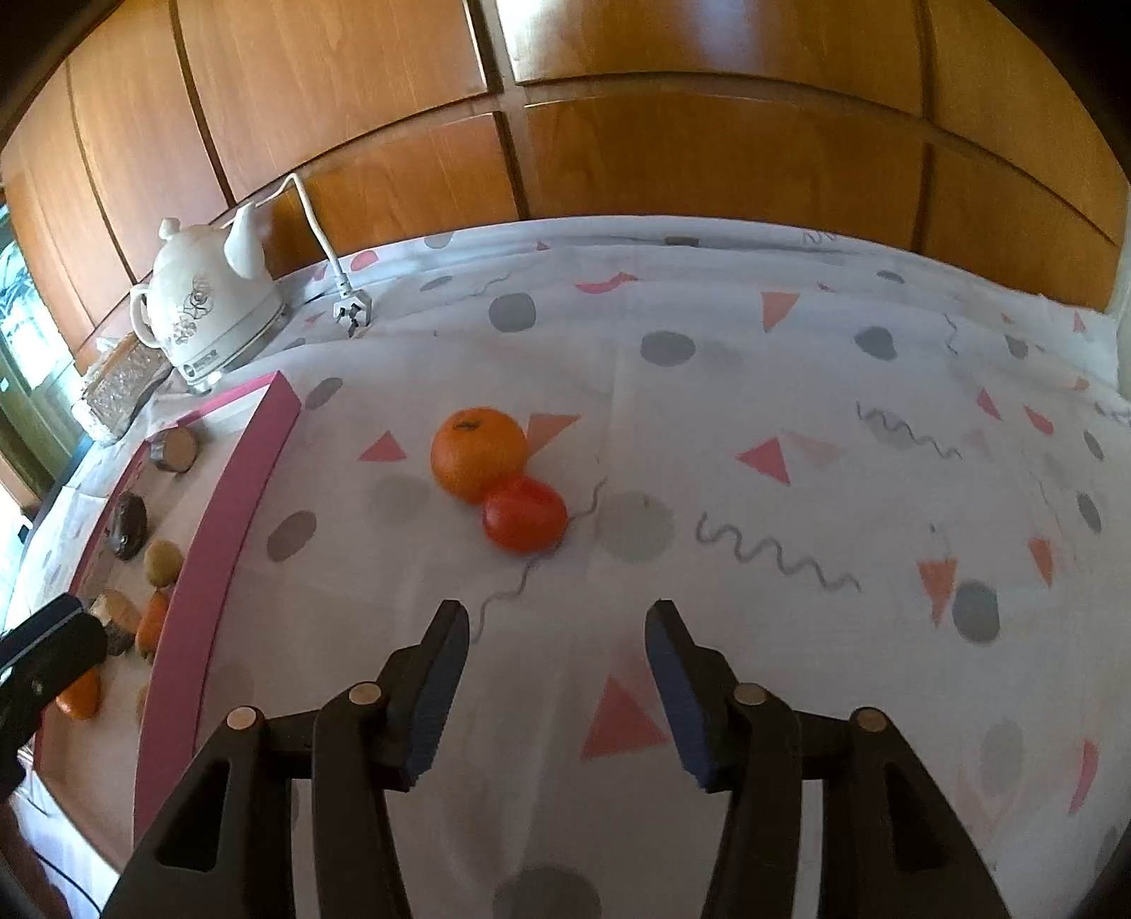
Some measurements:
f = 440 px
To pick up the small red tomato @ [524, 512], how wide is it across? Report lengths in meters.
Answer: 0.030
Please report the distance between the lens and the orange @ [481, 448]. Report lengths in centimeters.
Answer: 16.0
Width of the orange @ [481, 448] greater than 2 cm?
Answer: Yes.
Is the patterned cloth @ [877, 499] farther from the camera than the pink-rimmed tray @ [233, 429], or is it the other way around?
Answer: pink-rimmed tray
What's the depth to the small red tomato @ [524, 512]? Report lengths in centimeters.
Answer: 15.0
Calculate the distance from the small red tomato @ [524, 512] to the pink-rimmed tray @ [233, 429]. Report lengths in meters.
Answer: 0.254
